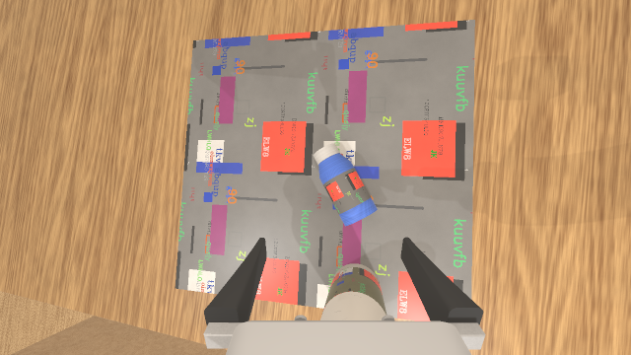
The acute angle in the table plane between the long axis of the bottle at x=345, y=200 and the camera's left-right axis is 62 deg.
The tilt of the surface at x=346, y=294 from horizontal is 89 deg.
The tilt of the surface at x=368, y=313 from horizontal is 60 deg.
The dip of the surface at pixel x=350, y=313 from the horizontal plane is 60 deg.
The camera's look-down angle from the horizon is 79 deg.
